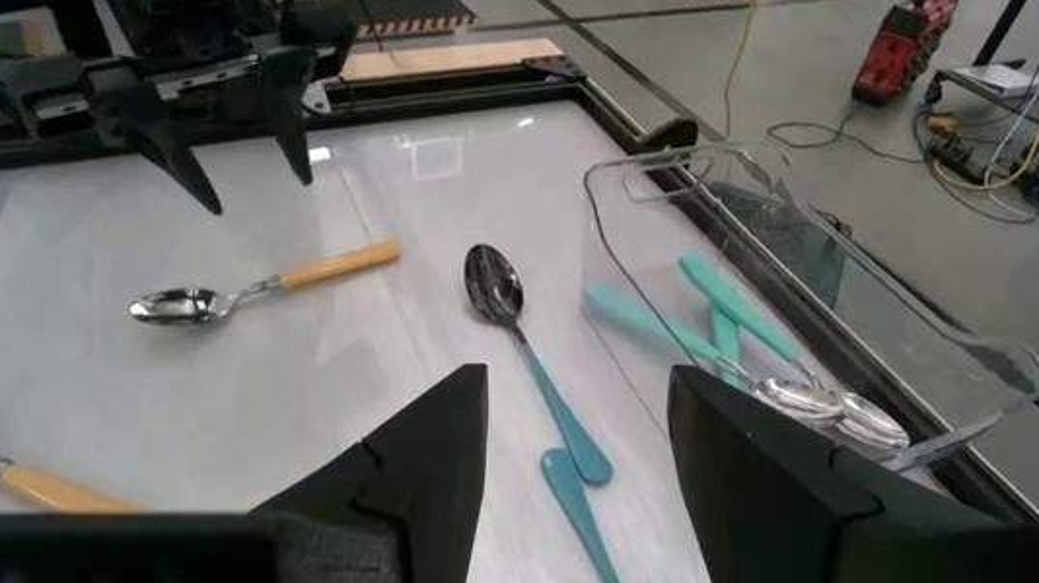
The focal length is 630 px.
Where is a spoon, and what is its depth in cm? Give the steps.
Pixel: (176, 308)
Edge pixels: (136, 318), (390, 261)
Apparent size = √((390 − 136)² + (318 − 261)²) = 260 px
True size ≈ 18.2 cm
Distance = focal length × true size / apparent size = 630 × 18.2 / 260 = 44.1 cm
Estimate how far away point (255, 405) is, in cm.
39.9
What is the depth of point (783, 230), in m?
0.555
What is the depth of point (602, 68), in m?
2.859
